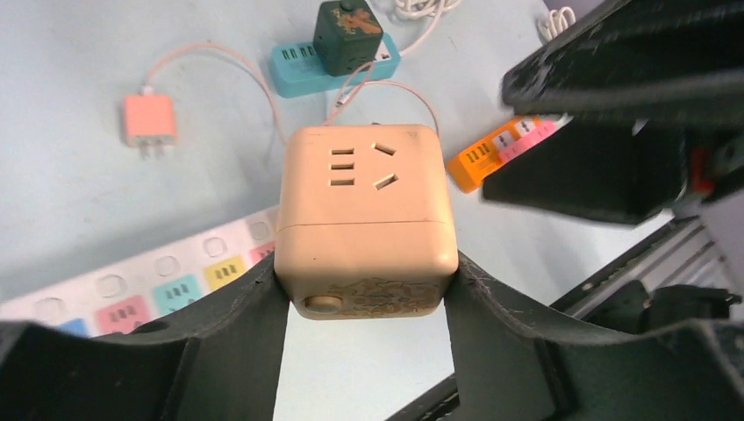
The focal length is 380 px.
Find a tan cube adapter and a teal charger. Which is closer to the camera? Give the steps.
Tan cube adapter: pixel (365, 258), depth ≈ 11.0 cm
Teal charger: pixel (301, 78), depth ≈ 42.2 cm
Depths: 11.0 < 42.2
Answer: tan cube adapter
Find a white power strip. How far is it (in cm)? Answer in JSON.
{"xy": [112, 298], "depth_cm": 30.2}
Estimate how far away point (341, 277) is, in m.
0.11
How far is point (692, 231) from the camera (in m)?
0.62
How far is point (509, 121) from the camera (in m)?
0.55
